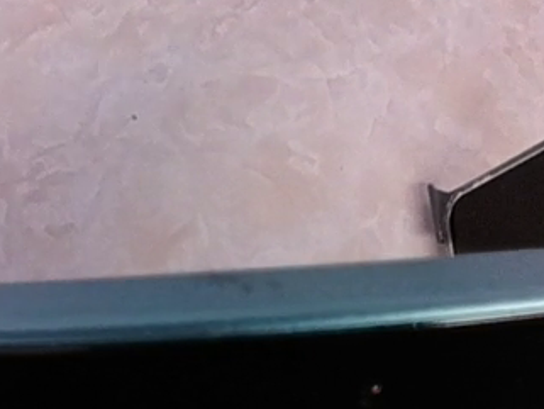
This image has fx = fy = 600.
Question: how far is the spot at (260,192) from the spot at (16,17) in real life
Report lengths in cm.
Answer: ~15.0 centimeters

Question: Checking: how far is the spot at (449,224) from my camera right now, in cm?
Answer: ~23.7 centimeters

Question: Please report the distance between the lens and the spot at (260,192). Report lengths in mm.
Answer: ~245 millimeters

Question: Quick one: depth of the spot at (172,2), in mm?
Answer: ~282 millimeters

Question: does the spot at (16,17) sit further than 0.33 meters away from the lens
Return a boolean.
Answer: false

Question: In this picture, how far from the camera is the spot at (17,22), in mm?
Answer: ~265 millimeters

